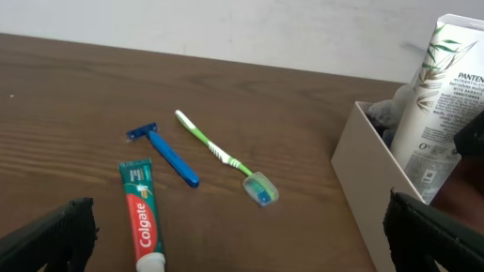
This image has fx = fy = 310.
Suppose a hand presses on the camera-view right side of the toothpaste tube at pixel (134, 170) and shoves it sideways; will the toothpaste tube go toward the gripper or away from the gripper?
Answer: away from the gripper
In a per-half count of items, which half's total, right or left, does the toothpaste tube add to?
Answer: left
